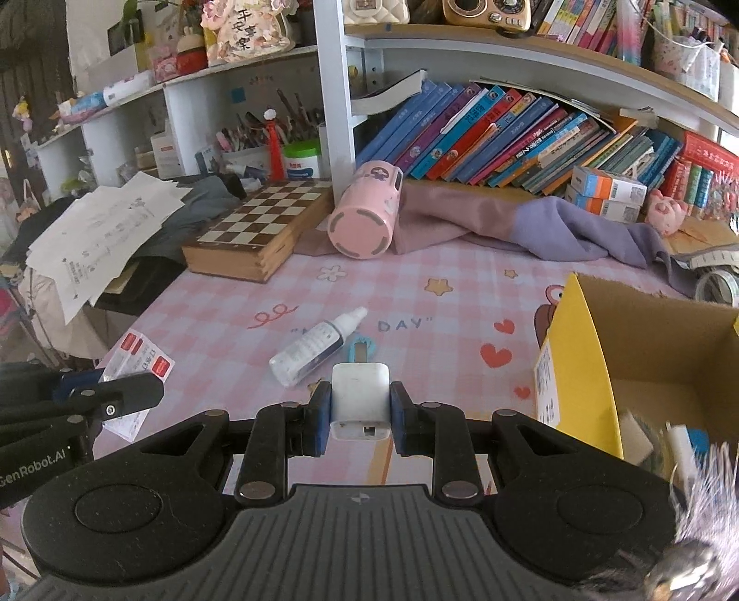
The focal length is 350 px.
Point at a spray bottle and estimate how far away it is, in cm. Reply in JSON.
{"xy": [313, 346], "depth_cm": 32.5}
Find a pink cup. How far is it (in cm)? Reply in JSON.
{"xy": [364, 217], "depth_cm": 43.2}
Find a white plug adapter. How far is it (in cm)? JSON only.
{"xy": [360, 397], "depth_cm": 13.1}
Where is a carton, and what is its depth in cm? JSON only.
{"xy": [137, 358], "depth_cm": 15.4}
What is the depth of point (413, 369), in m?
0.33
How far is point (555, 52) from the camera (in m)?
0.37
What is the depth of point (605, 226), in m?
0.46
